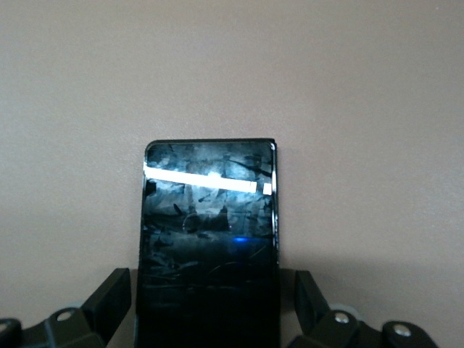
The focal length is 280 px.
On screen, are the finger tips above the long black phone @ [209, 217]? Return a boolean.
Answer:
False
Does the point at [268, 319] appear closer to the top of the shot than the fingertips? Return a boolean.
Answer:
False
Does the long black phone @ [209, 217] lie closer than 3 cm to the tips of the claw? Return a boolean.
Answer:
False
